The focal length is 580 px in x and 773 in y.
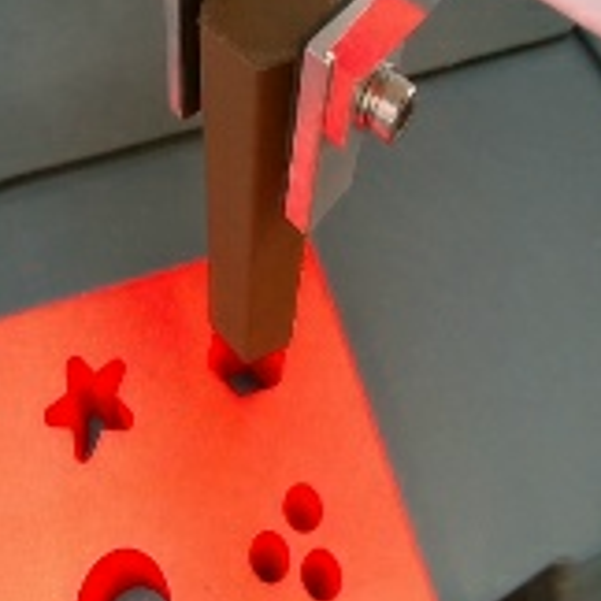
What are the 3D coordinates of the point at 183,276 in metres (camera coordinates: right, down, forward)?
(-0.055, -0.009, 0.271)

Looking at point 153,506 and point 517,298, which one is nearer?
point 153,506

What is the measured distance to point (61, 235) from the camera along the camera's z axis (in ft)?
1.081

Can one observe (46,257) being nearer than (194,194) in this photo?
Yes

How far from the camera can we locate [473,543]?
11.40 inches

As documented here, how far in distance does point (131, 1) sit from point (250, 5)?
24.7 cm

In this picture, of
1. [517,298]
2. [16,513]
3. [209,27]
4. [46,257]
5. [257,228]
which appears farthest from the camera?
[517,298]

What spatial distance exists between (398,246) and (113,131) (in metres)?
0.183

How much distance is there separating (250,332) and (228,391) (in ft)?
0.240

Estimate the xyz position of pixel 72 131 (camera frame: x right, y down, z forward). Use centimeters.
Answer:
(-14.1, -7.8, 34.2)

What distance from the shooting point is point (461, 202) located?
14.76 inches

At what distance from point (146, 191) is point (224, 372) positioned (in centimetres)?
11.3

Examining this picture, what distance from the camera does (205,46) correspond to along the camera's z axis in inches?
4.99

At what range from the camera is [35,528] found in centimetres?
21.6

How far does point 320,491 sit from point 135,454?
76 mm

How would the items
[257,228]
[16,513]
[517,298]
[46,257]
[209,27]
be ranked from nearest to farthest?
[209,27] → [257,228] → [16,513] → [46,257] → [517,298]

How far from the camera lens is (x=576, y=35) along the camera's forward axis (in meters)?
0.457

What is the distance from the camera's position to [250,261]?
0.158 metres

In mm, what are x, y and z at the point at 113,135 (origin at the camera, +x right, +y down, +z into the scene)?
(-118, -78, 351)

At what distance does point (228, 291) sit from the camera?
17.7 centimetres

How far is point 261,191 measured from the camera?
14.1 centimetres

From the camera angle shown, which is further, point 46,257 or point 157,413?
point 46,257

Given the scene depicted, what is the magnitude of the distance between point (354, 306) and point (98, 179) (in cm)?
16.7
